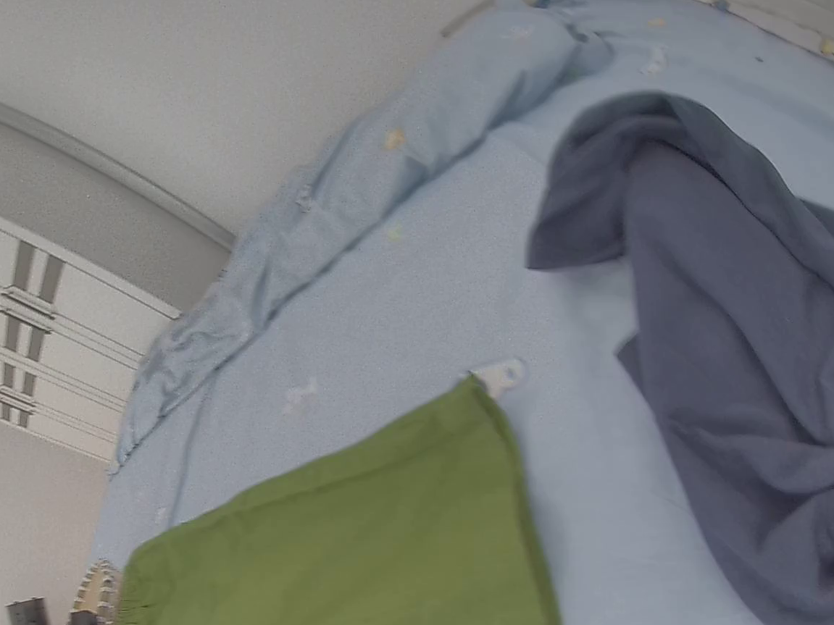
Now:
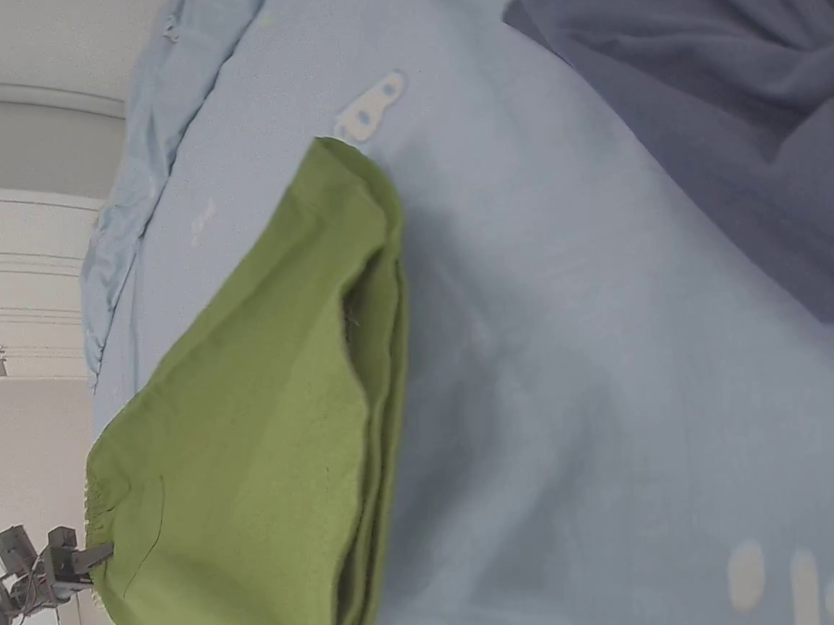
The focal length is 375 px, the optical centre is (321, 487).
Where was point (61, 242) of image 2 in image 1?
[127, 333]
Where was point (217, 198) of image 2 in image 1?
[320, 383]
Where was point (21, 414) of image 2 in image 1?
[27, 468]
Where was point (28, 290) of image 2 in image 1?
[81, 361]
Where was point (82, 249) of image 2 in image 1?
[144, 346]
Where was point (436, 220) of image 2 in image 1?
[533, 506]
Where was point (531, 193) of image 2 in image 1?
[606, 511]
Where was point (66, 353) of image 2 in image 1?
[91, 430]
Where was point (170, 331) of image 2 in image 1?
[237, 476]
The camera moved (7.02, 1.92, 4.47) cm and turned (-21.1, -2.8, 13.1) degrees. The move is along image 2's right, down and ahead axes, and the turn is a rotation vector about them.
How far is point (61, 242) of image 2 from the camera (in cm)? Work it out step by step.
In image 1: (127, 333)
Lens distortion: too large to triangulate
Estimated depth: about 106.8 cm
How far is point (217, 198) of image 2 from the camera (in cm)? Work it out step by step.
In image 1: (320, 383)
Lens distortion: too large to triangulate
Estimated depth: about 28.2 cm
